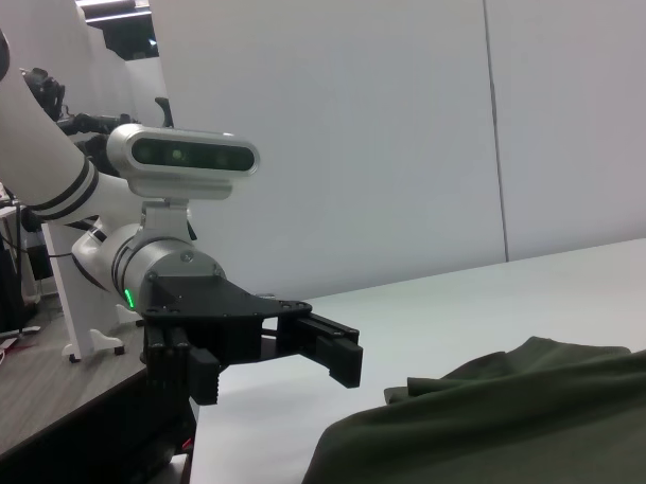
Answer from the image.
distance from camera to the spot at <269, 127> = 80.3 cm
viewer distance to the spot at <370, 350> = 60.8 cm
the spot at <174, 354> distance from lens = 30.2 cm
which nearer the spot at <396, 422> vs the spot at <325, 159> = The spot at <396, 422>
